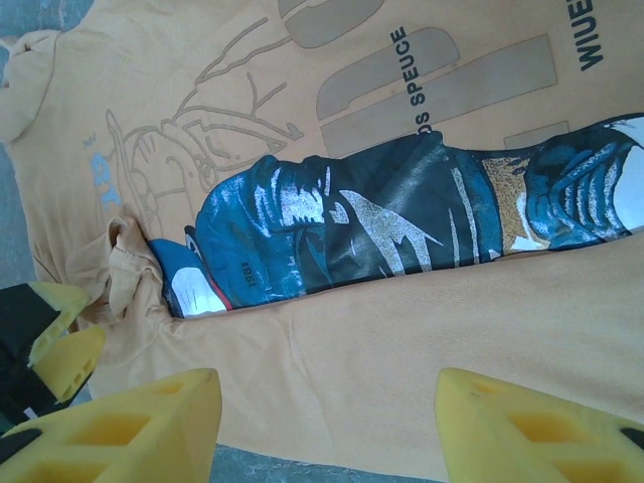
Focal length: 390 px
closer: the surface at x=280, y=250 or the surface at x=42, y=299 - The surface at x=280, y=250.
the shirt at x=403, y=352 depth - 19.6 cm.
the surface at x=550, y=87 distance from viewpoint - 13.2 cm.
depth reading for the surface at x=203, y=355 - 30.2 cm.
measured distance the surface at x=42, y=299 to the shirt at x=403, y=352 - 25.6 cm.
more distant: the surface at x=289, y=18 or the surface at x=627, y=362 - The surface at x=289, y=18.
